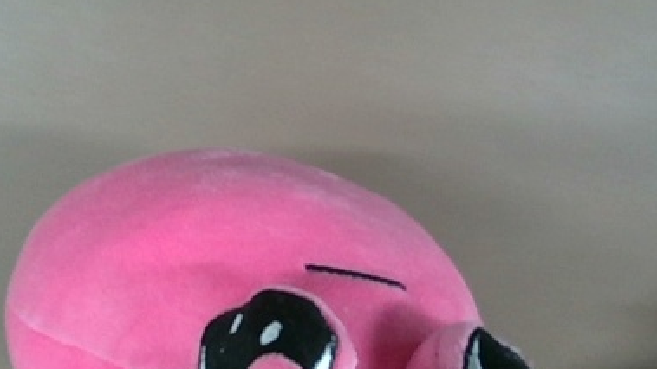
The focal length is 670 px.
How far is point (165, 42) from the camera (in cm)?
42.7
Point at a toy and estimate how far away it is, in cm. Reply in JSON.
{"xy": [198, 279], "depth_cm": 19.3}
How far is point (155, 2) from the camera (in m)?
0.421
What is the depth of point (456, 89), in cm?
46.0
